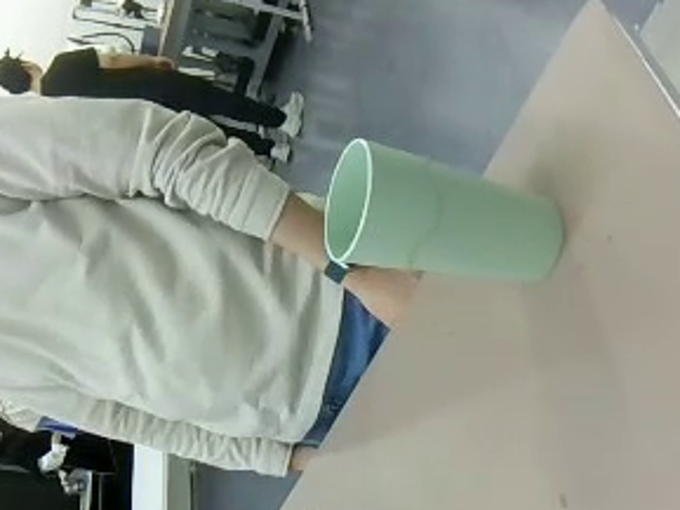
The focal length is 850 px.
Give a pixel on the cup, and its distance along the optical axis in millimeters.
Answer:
(443,222), 572 millimeters

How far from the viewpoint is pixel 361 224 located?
0.553m

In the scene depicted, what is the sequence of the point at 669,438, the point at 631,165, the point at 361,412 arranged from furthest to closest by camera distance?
the point at 361,412
the point at 631,165
the point at 669,438

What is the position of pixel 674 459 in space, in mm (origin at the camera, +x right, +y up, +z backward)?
(196, -114, -459)

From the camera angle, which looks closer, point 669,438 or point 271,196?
point 669,438

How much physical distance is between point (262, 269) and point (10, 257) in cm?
30.2

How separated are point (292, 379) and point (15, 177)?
0.421 m

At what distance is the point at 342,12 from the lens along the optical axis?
4411mm

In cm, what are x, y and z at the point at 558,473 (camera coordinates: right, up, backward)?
(15.3, -14.8, -56.2)

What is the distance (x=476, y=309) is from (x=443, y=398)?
8.8 cm

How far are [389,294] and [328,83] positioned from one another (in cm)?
353.0

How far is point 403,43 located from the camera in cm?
351.0

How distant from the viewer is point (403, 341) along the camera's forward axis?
0.853 meters

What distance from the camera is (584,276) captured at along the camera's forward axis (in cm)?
58.0

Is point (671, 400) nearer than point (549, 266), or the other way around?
point (671, 400)

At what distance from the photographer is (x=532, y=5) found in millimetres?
2533

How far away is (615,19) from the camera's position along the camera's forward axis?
1.943 ft

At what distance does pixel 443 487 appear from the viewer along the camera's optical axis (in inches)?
27.91
